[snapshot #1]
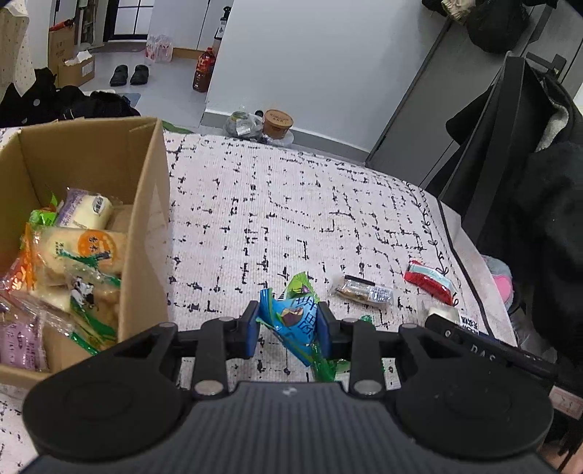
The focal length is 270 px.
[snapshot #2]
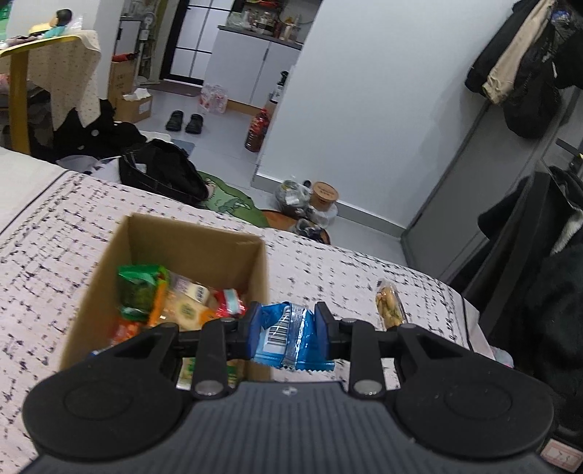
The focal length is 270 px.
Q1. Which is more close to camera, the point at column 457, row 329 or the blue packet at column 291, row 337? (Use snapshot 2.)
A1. blue packet at column 291, row 337

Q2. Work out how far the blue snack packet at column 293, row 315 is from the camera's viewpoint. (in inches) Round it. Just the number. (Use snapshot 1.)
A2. 5

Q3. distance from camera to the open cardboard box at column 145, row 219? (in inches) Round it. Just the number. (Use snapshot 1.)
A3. 6

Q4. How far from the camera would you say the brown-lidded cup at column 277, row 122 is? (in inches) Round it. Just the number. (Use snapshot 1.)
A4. 44

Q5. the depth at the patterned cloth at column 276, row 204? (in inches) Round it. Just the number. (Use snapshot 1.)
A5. 12

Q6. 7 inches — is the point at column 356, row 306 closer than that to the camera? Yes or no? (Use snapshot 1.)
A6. no

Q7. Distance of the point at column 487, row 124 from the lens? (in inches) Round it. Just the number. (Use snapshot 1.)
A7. 13

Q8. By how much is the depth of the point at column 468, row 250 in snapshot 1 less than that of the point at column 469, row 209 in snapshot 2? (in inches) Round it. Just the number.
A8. 28

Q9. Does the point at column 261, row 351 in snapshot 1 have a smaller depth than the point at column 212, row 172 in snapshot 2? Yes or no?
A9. yes

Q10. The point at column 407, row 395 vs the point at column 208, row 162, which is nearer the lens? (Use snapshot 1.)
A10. point at column 407, row 395

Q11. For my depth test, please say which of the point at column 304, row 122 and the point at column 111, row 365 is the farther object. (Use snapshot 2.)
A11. point at column 304, row 122

